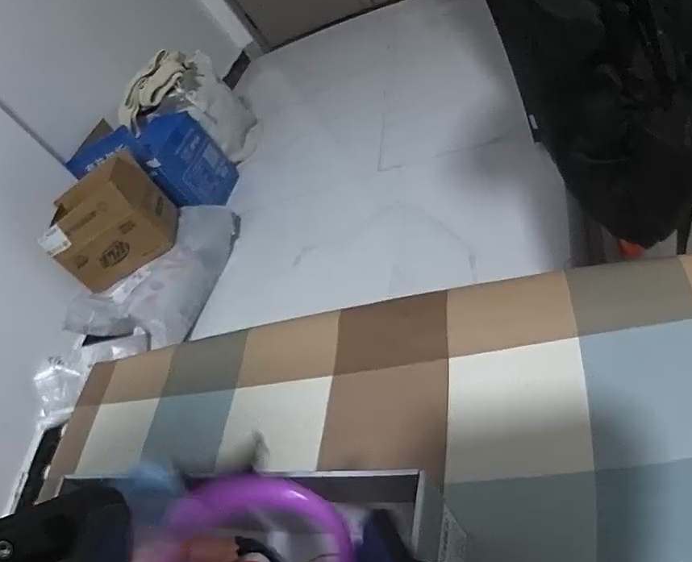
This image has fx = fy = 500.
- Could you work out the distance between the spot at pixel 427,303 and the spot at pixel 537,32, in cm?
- Around 22.3 cm.
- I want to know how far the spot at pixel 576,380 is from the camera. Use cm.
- Around 19.4 cm.
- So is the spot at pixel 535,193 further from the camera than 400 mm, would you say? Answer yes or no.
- Yes.
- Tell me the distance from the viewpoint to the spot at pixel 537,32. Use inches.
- Around 12.1 in.
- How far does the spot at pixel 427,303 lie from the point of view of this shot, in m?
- Around 0.260 m.
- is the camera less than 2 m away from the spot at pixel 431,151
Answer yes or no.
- Yes.
